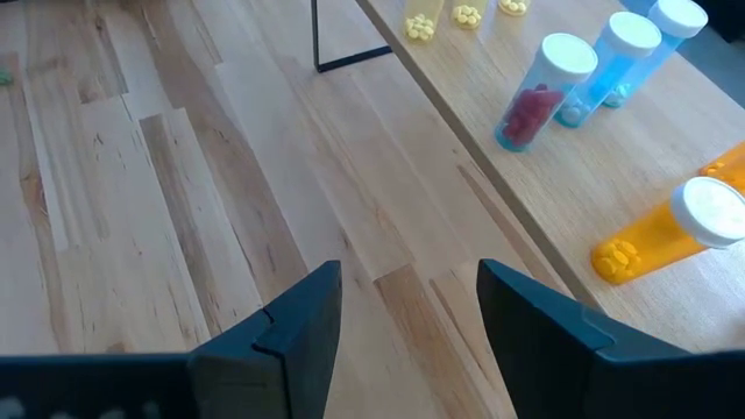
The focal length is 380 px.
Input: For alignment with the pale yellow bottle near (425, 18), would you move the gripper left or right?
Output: Right.
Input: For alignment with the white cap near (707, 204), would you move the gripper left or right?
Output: Right.
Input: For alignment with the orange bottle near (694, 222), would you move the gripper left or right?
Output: Right.
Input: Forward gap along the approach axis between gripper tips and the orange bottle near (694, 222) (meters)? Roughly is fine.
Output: Still 0.03 m.
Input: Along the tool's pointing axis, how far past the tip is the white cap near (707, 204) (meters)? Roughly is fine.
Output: Close to 0.03 m.
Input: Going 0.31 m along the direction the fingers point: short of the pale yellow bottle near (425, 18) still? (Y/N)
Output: N.
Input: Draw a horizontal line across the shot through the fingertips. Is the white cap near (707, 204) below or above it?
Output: In the shot, the white cap near (707, 204) is above the fingertips.
